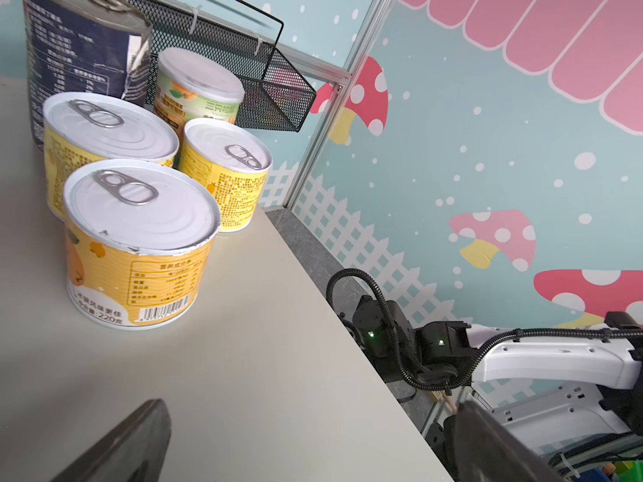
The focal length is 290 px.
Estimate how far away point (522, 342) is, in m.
0.395
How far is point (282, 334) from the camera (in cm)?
21.6
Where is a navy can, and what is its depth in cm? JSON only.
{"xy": [88, 38], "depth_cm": 18.6}
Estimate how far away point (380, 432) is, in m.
0.198
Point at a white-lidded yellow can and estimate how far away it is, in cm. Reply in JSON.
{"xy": [96, 127], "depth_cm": 18.4}
